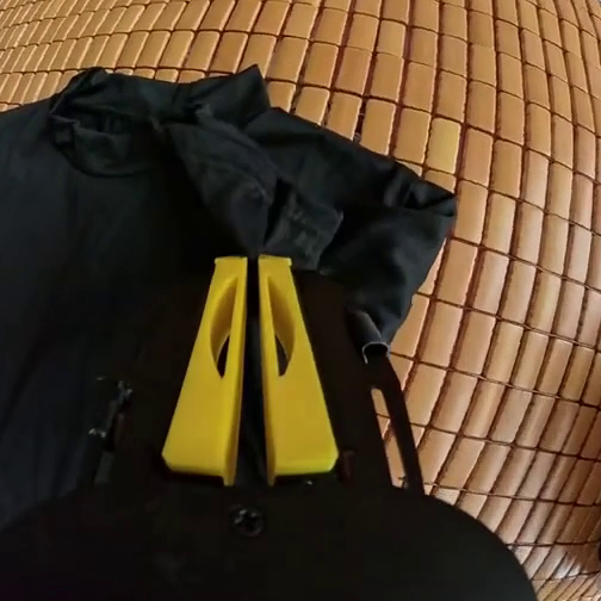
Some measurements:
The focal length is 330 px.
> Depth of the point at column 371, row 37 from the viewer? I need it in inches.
6.8 inches
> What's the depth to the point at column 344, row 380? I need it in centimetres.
7.8 centimetres
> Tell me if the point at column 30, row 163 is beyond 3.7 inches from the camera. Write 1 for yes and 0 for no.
1
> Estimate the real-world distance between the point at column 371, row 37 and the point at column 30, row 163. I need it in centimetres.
26.7 centimetres
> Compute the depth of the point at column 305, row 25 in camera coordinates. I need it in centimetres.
17.4 centimetres
